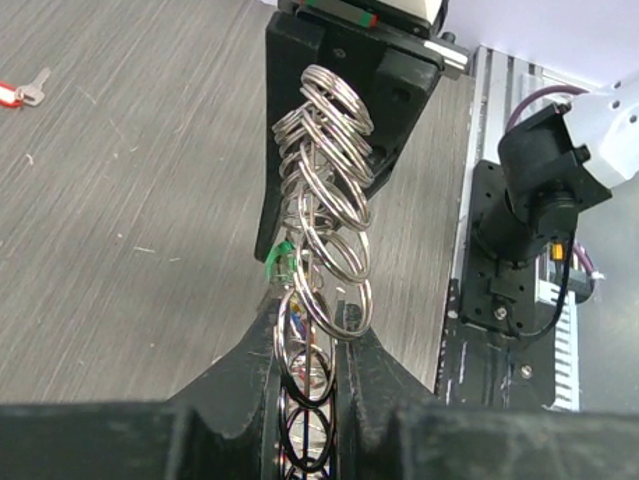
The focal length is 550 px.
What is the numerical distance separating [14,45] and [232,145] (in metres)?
0.246

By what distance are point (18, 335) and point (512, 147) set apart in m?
0.417

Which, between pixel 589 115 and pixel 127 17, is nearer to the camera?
pixel 589 115

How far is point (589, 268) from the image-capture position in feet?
1.817

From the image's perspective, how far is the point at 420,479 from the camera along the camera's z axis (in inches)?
1.49

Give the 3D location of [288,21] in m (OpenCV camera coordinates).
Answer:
(-0.012, -0.085, 0.213)

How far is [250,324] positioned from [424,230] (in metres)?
0.202

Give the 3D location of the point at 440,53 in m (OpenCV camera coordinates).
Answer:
(0.047, -0.072, 0.213)

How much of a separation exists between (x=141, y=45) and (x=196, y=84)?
0.256 ft

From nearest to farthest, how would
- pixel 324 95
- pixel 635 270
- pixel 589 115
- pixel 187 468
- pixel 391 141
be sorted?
pixel 187 468
pixel 324 95
pixel 391 141
pixel 589 115
pixel 635 270

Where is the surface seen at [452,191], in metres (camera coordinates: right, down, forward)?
(0.140, -0.051, 0.578)

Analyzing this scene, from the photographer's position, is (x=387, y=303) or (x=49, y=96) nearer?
(x=387, y=303)

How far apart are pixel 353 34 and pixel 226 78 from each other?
1.342ft

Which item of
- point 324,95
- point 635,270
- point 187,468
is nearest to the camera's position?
point 187,468

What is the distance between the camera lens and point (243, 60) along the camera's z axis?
61.4cm

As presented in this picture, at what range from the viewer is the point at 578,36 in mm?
691

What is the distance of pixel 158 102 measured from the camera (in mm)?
553

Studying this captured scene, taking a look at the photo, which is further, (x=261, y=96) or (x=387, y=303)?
(x=261, y=96)

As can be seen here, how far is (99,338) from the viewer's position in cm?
41.3

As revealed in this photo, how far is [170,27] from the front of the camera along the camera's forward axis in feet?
2.030

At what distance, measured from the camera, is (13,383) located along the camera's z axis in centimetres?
38.2

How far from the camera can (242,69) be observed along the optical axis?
0.607m

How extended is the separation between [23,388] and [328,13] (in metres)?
0.335
